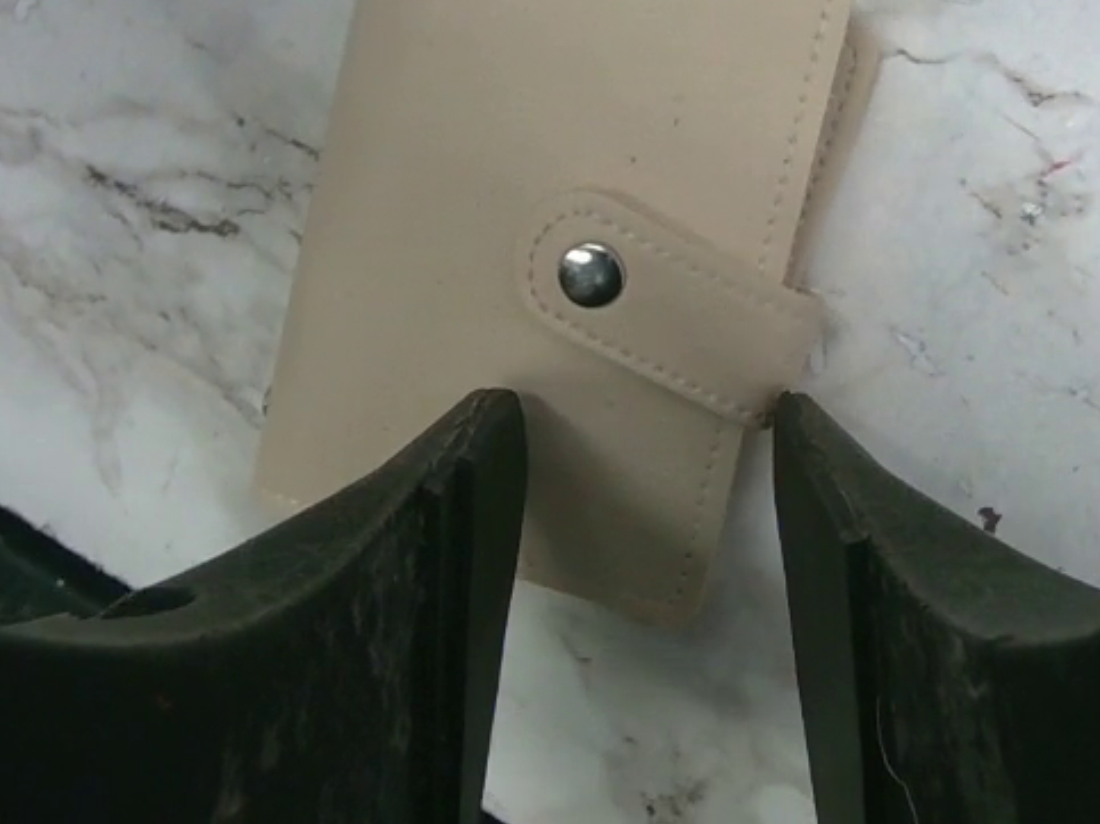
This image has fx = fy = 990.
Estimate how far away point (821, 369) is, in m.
0.16
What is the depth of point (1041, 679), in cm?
4.3
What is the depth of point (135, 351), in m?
0.18
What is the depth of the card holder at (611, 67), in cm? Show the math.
True size: about 8.0 cm
Edges: (316, 187), (813, 298)
Size in pixels = sqrt((813 - 316)^2 + (298 - 187)^2) = 509 px
Depth = focal length * true size / size in pixels = 990 * 8.0 / 509 = 15.6 cm
